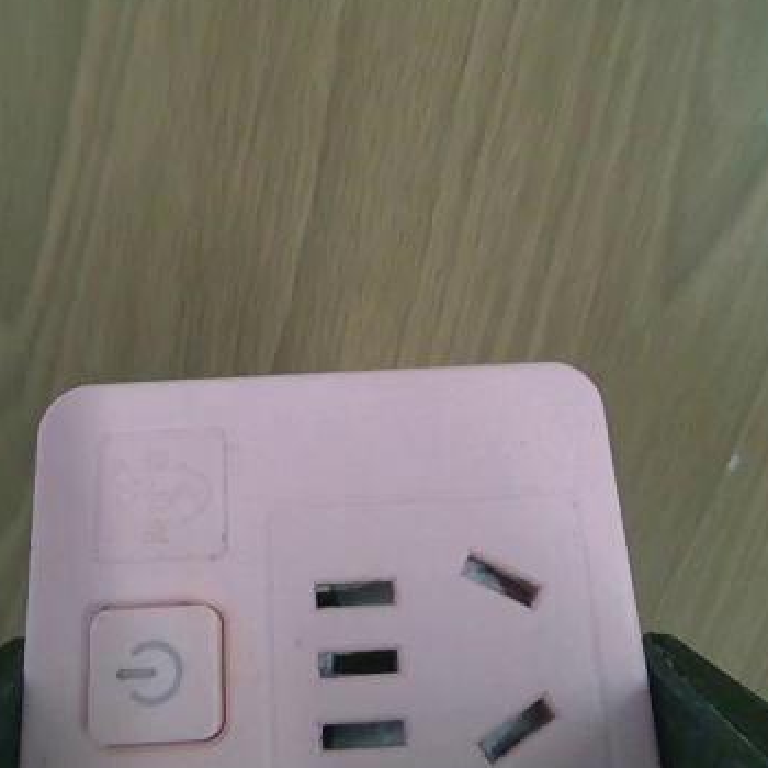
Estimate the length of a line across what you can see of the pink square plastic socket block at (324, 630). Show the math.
Real span ≈ 5.7 cm
Endpoints: (27, 630), (639, 630)
Span in the image = 639 − 27 = 612 px
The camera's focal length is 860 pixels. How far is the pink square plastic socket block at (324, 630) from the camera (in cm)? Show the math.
Distance = focal length × real span ÷ span in the image = 860 × 5.7 ÷ 612 = 8.0 cm
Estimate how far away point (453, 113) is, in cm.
17.4
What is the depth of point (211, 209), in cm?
18.6
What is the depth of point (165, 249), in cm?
18.9
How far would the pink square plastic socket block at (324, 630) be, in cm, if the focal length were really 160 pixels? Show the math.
Distance = focal length × real span ÷ span in the image = 160 × 5.7 ÷ 612 = 1.5 cm
